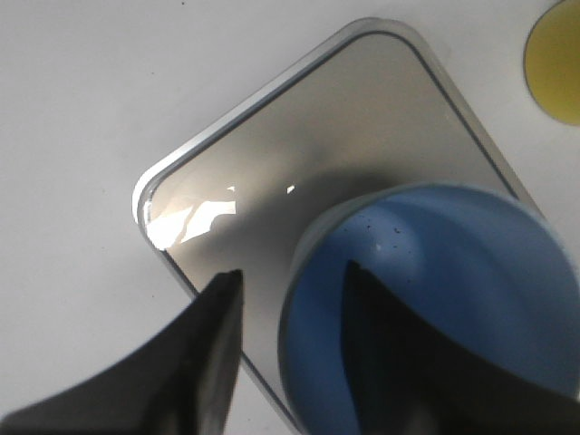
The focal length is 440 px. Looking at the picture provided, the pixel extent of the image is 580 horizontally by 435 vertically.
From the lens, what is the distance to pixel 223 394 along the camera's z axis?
0.100m

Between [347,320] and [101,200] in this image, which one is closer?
[347,320]

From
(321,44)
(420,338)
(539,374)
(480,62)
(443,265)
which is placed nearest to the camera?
(420,338)

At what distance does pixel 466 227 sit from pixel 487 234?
13 millimetres

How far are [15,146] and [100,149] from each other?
38 mm

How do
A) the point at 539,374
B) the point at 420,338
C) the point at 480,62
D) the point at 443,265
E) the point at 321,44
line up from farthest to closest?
1. the point at 480,62
2. the point at 321,44
3. the point at 443,265
4. the point at 539,374
5. the point at 420,338

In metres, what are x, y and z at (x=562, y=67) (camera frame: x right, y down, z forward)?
(0.118, -0.057, 0.195)

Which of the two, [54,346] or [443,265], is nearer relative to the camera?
[443,265]

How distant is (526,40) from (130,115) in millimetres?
193

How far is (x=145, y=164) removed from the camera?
8.28 inches

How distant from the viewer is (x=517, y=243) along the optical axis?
4.59 inches

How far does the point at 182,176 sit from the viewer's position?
177mm

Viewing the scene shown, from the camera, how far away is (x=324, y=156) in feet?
0.589

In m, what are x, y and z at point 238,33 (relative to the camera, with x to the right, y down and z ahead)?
(-0.024, -0.077, 0.209)

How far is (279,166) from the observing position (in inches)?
7.03

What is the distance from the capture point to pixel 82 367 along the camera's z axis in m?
0.213

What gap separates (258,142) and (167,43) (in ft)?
0.240

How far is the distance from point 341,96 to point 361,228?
0.184 ft

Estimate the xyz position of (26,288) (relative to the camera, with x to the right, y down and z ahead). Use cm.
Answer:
(-12.3, 4.3, 21.0)

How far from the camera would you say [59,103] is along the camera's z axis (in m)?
0.207

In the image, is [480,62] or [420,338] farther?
[480,62]

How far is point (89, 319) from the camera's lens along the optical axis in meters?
0.212

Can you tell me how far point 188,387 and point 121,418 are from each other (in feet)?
0.047
